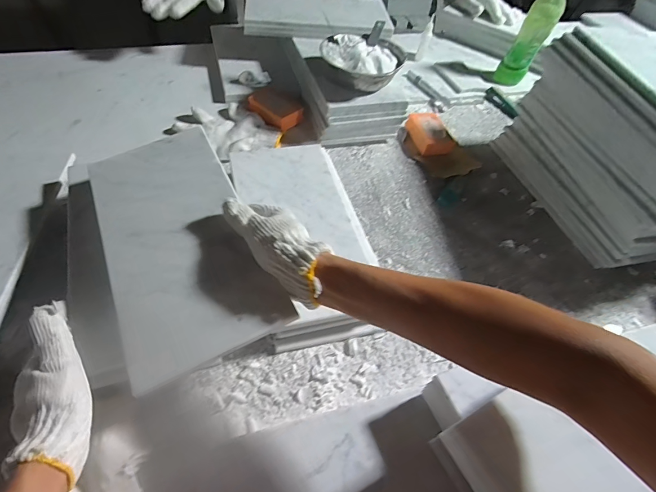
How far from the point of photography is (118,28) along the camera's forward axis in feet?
4.805

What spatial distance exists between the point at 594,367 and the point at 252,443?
295 mm

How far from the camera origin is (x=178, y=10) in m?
0.677

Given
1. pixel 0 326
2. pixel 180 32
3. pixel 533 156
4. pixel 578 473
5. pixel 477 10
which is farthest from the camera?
pixel 180 32

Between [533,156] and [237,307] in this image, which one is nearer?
[237,307]

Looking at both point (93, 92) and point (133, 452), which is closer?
point (133, 452)

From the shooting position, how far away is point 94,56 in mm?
744

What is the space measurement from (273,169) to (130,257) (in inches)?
10.19

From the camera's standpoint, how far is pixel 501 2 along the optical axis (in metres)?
0.999

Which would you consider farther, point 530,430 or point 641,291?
point 641,291

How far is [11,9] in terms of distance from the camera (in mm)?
1342

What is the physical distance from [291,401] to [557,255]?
0.460 m

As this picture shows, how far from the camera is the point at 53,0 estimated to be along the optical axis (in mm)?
1357

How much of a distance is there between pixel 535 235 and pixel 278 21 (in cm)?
62.3

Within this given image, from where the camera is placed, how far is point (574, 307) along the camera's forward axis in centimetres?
53.0

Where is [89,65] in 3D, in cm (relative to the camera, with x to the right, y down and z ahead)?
(-50.7, -38.1, 71.3)

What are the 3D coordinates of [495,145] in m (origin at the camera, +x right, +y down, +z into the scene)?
(0.321, -0.196, 0.725)

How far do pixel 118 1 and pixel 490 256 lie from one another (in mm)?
1725

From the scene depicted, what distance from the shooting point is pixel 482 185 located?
0.671m

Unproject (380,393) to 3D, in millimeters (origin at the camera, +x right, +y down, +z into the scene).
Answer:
(57, 166, 410)

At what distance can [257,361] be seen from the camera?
417 mm

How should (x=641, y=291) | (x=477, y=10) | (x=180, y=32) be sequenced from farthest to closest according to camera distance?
(x=180, y=32) > (x=477, y=10) > (x=641, y=291)

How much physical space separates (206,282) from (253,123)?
0.404 meters
